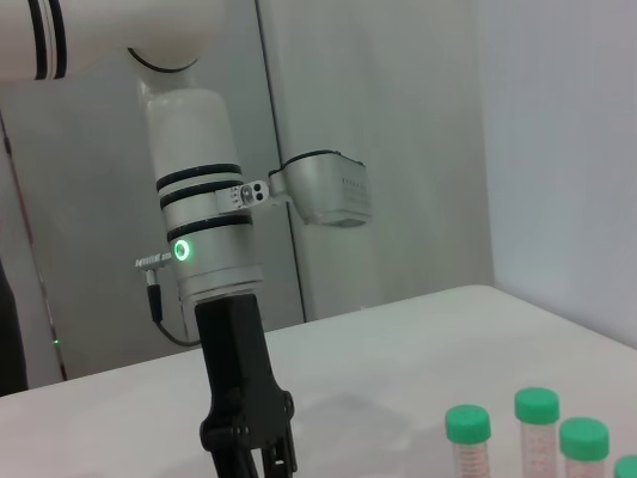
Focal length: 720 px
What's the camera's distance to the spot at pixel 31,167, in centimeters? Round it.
225 centimeters.
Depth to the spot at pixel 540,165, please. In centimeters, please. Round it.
84 centimeters.
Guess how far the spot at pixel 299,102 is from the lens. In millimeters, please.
2060 millimeters.
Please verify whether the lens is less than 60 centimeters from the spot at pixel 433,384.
No.
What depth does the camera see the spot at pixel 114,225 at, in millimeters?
2316 millimeters.
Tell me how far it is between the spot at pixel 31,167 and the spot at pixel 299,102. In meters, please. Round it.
0.87 meters.
